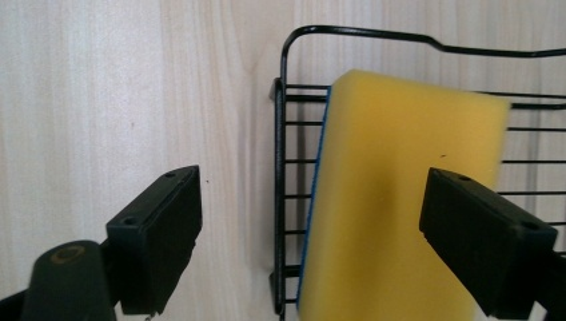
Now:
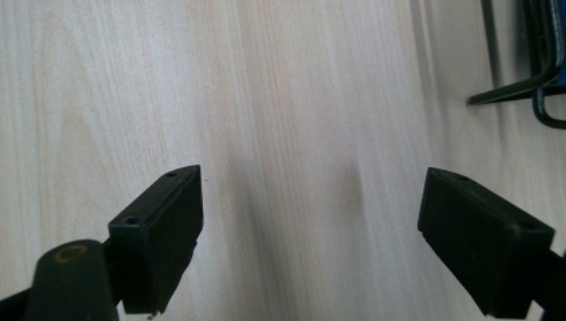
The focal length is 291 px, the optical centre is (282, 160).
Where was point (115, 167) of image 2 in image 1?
out of view
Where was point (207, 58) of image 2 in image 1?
[61, 216]
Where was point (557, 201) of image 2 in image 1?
out of view
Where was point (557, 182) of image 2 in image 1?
out of view
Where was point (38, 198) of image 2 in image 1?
out of view
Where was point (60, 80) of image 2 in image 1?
out of view
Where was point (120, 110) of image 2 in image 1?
out of view
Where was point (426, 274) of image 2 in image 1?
out of view
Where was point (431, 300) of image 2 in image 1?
out of view
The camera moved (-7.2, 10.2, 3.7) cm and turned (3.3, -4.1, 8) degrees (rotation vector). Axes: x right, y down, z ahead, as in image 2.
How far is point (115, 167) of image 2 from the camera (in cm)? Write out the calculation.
Same point in image 1: out of view, so can't triangulate
Estimated depth ≈ 12.6 cm
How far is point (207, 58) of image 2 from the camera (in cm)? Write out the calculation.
Same point in image 1: (61, 216)
Lens distortion: small
With the camera's turn undone = (61, 216) rotated by (-3.3, 4.1, -8) degrees = (100, 258)
Disparity in y = 258 - 58 = 200 px
Pixels from centre = 258 - 160 = 98 px
Depth = (focal length × move down - pixels from centre × move ahead) / disparity = (291 × 10.2 - 98 × 3.7) / 200 = (2968.2 - 362.6) / 200 = 2605.6 / 200 = 13.0 cm
